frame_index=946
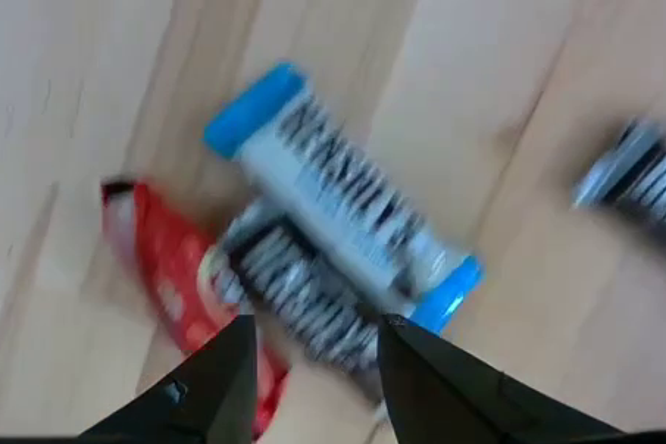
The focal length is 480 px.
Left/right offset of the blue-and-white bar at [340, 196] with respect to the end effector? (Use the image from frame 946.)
0.2 inches to the right.
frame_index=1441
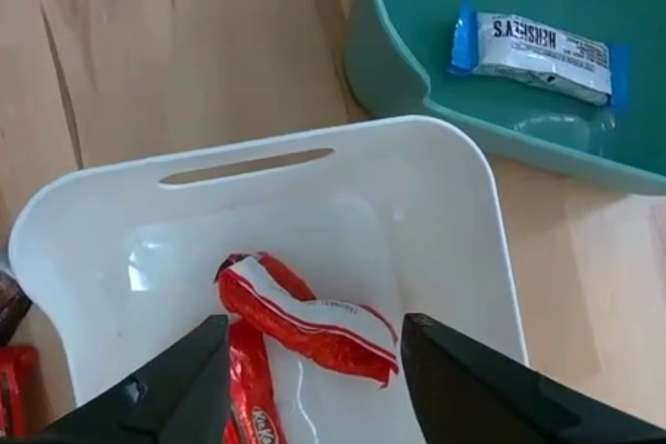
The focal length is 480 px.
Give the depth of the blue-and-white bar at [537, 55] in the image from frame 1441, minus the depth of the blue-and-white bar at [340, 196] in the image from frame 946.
2.9 inches.
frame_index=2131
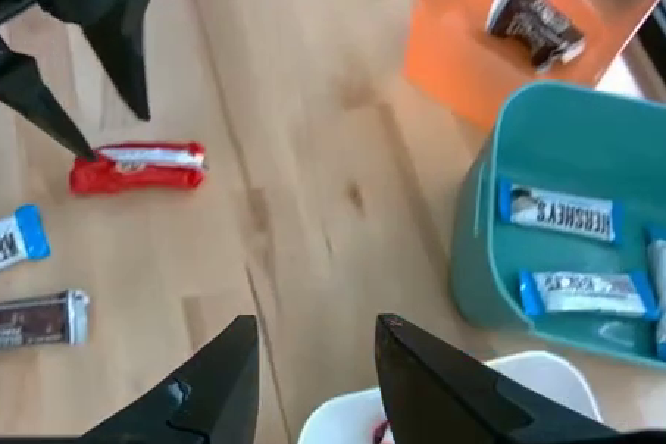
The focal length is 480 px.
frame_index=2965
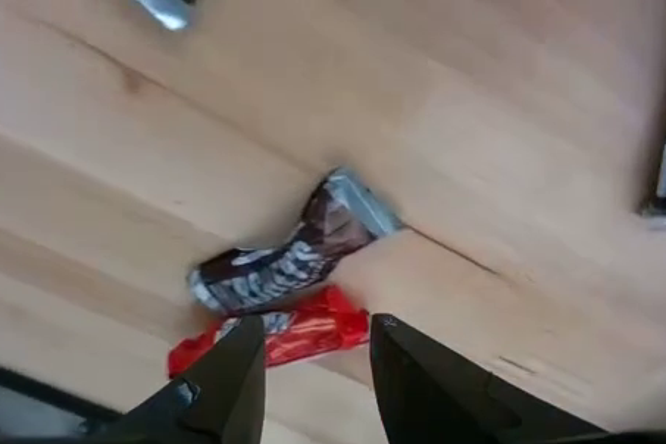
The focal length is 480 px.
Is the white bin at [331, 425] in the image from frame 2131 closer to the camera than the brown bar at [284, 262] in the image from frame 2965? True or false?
False.
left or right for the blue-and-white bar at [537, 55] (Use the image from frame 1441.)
Right.
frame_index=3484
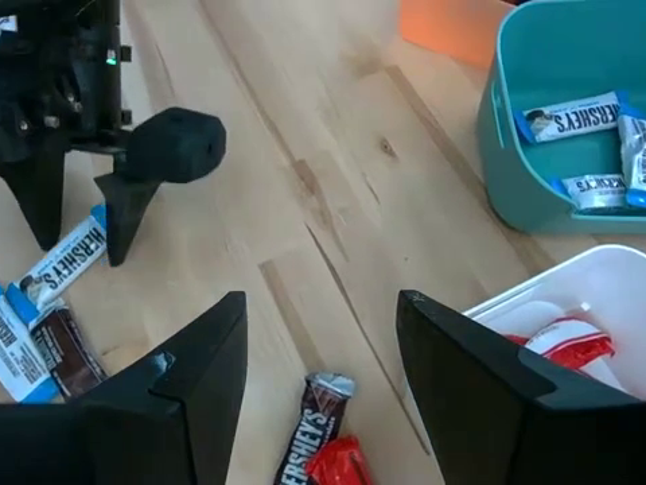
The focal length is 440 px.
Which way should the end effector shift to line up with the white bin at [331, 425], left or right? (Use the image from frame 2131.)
Right.
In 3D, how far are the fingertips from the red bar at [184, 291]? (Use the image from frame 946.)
Approx. 1.8 inches.
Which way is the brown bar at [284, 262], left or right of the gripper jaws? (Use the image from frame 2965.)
Left.
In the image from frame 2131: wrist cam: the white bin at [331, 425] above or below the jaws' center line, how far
5.2 inches down.
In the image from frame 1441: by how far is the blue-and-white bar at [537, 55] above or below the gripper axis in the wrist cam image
2.6 inches up.
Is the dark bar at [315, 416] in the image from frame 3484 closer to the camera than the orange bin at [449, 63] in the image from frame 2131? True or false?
True.
